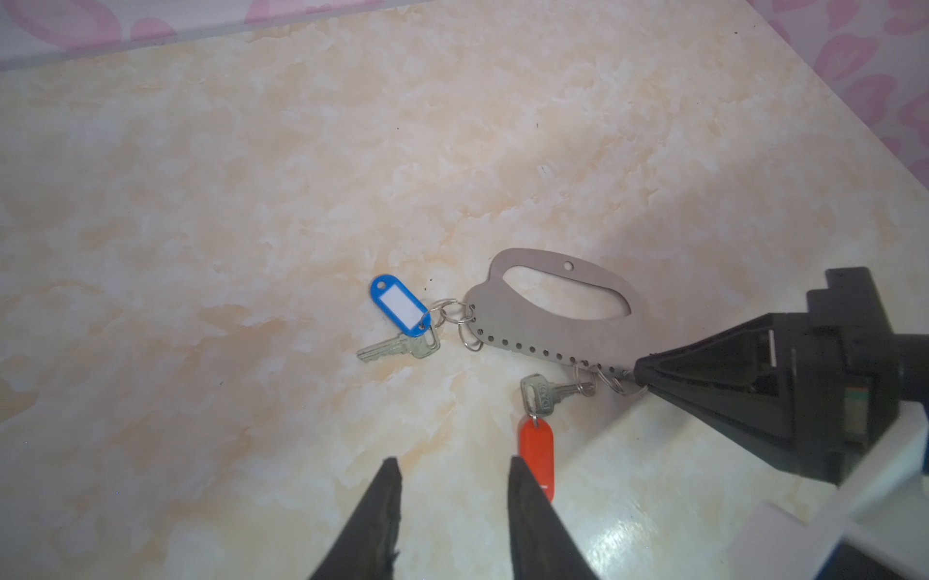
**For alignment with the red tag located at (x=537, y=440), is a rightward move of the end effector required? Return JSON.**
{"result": true}

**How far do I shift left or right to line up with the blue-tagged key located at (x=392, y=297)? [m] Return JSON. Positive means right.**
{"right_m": -0.038}

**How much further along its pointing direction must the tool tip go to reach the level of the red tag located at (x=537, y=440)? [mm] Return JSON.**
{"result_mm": 83}

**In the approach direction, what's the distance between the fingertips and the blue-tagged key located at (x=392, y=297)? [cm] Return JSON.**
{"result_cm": 13.5}

